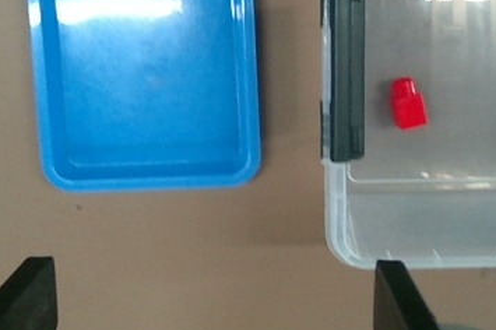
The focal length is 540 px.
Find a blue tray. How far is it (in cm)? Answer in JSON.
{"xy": [143, 153], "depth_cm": 67.4}
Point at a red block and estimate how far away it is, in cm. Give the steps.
Pixel: (408, 104)
Endpoints: (404, 77), (411, 129)
Apparent size = √((411 − 404)² + (129 − 77)²) = 52 px
True size ≈ 6.1 cm
Depth = focal length × true size / apparent size = 540 × 6.1 / 52 = 63.3 cm
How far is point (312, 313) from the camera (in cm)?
69.2
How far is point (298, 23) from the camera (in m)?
0.656
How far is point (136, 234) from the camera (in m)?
0.684
